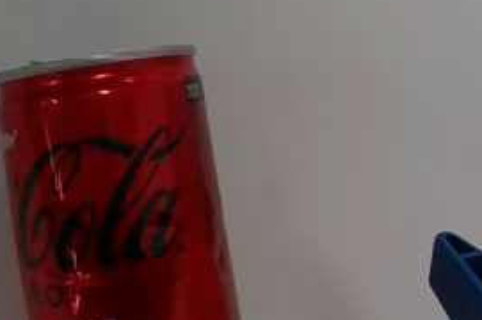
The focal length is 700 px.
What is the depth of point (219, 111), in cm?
22.0
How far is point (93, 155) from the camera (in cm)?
15.5
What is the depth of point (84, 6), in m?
0.209
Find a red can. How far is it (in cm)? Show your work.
Location: (121, 242)
Edges: (26, 294), (229, 262)
Apparent size = √((229 - 26)² + (294 - 262)²) = 206 px
Actual size ≈ 4.9 cm
Depth = focal length × actual size / apparent size = 700 × 4.9 / 206 = 16.7 cm
